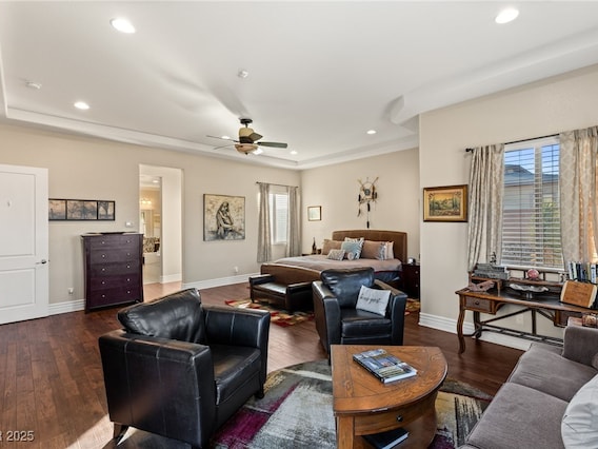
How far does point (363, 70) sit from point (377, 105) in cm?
113

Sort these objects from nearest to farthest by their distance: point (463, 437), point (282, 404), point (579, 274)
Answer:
point (463, 437) → point (282, 404) → point (579, 274)

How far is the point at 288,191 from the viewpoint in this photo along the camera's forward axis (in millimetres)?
8613

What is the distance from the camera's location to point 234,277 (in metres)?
7.54

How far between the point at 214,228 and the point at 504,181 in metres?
5.75

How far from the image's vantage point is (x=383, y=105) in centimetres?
437

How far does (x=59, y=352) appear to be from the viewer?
3568 mm

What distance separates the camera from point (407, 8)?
235 cm

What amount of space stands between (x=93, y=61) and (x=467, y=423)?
463cm

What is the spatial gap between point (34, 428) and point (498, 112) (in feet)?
17.3

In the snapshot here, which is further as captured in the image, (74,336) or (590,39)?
(74,336)

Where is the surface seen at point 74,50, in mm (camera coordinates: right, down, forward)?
(-2134, -1660, 3004)

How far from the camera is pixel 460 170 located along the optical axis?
389cm

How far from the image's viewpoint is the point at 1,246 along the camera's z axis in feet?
15.1

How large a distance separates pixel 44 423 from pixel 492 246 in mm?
4508

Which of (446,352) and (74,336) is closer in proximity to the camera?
(446,352)

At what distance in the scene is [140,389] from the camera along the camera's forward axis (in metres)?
1.94

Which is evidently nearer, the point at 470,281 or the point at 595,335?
the point at 595,335

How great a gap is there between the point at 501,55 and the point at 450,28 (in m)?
0.82

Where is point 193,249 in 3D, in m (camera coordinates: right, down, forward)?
(-2.33, 0.55, 6.87)

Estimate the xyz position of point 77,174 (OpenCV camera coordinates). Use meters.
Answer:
(-3.78, -0.86, 5.40)

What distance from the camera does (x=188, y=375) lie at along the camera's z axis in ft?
5.84

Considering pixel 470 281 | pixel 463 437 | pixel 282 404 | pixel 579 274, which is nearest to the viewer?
pixel 463 437
